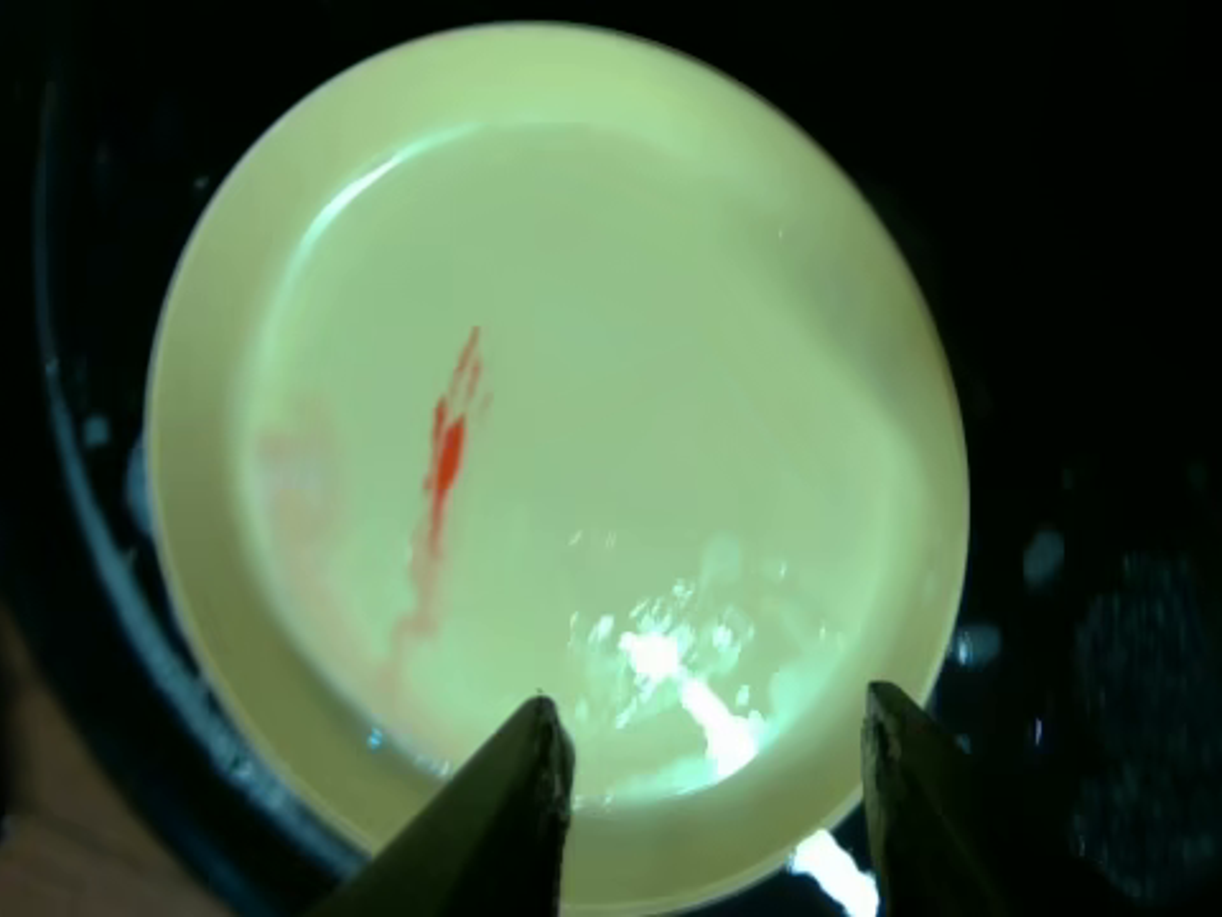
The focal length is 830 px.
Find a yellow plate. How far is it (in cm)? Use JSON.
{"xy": [558, 436], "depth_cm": 17.9}
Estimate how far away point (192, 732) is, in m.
0.224
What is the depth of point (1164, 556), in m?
0.152
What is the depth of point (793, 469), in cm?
16.5
